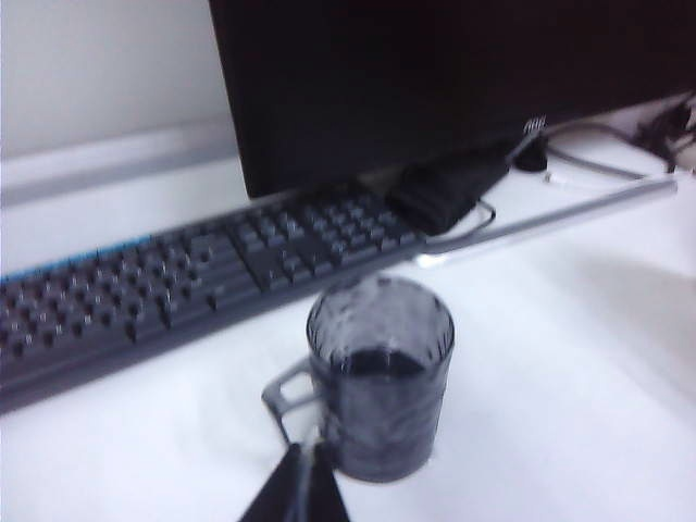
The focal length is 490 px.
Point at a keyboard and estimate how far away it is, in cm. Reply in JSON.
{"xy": [85, 315], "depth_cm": 36.4}
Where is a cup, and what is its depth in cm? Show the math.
Location: (381, 332)
Edge pixels: (308, 338), (438, 410)
Size in the image = √((438 - 308)² + (410 - 338)²) = 149 px
True size ≈ 8.2 cm
Depth = focal length × true size / size in the image = 490 × 8.2 / 149 = 27.0 cm
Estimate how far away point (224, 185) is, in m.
0.463
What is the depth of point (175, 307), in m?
0.368
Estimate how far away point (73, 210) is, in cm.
41.2
